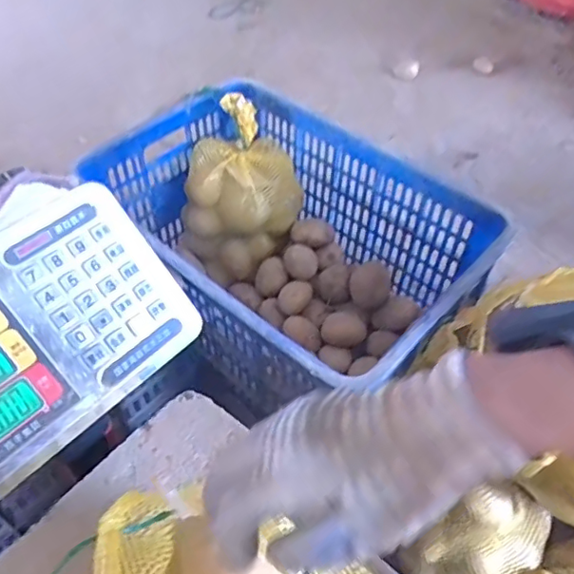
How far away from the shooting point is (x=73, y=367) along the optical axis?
440 mm

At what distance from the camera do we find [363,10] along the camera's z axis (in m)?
1.891

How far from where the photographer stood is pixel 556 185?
1.192 m

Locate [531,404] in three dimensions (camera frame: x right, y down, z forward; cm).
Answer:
(10.0, 4.8, 22.8)

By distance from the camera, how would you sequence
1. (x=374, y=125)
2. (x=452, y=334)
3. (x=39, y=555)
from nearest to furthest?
(x=39, y=555) < (x=452, y=334) < (x=374, y=125)

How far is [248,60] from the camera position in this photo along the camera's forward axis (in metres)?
1.591

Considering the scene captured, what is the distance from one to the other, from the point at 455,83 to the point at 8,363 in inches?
52.22

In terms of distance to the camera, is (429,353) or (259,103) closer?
(429,353)

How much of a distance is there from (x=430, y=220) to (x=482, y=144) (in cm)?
59.6

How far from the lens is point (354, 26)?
1.741 metres

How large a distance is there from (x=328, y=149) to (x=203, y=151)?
200 mm

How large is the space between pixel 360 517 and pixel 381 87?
1.403 metres

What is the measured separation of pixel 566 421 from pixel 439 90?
4.393ft

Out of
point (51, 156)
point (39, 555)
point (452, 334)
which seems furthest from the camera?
point (51, 156)

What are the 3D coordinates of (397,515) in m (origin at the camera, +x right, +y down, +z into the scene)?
(0.046, 0.095, 0.232)

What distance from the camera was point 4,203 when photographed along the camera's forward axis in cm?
68.1

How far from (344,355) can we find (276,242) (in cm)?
21.8

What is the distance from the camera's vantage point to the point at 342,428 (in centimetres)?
24.4

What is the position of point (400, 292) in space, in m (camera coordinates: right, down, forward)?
(0.190, 0.009, 0.935)

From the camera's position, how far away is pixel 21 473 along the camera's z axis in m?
0.414

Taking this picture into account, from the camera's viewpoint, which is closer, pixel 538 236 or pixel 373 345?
pixel 373 345

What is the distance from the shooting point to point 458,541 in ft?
2.093

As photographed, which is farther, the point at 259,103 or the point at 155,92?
the point at 155,92
